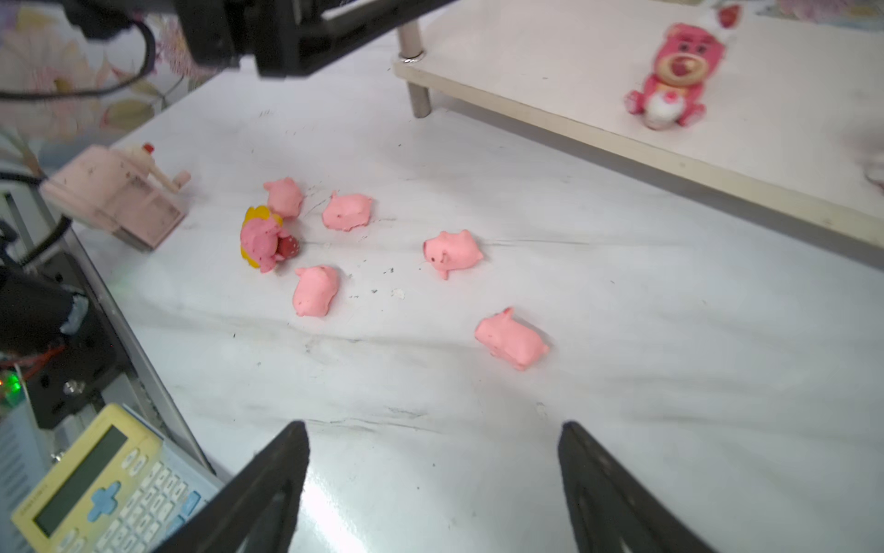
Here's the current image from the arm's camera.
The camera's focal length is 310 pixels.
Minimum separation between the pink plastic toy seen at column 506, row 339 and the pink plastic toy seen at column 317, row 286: 12.7 centimetres
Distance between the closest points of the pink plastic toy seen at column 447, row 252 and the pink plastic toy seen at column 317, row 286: 8.0 centimetres
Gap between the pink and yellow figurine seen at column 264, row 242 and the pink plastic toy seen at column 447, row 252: 12.8 centimetres
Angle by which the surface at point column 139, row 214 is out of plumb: 1°
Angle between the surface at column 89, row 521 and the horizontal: 4°
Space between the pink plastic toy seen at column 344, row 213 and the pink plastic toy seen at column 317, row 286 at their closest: 4.5 centimetres
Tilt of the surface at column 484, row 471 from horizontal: 0°
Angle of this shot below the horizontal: 61°
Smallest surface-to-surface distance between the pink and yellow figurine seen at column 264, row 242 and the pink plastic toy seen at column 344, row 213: 3.2 centimetres
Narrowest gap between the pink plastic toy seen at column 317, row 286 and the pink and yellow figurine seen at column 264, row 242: 3.3 centimetres
